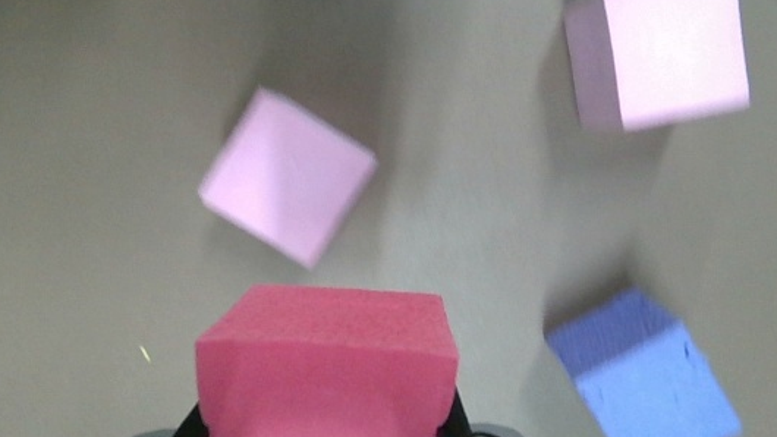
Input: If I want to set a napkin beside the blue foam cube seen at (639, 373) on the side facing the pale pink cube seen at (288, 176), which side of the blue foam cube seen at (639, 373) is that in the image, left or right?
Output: Left
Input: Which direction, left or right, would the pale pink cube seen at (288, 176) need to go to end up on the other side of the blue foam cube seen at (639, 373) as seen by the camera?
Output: Right
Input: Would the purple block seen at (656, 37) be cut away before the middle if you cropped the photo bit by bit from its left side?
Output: No
